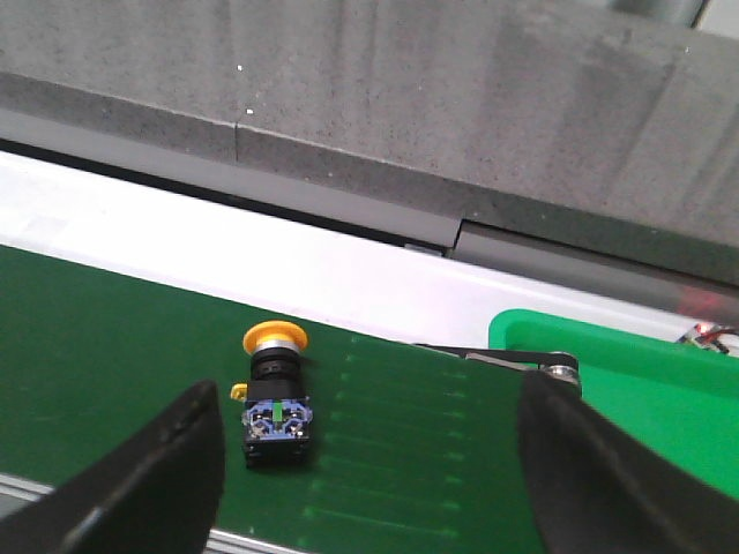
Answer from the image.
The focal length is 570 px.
Splitting the image down the middle, would the right piece hold less or more of the green bin at (x=624, y=368) than the left piece? more
To protect a centred gripper from the green bin at (x=624, y=368), on which side should a bumper pad go, left or right? right
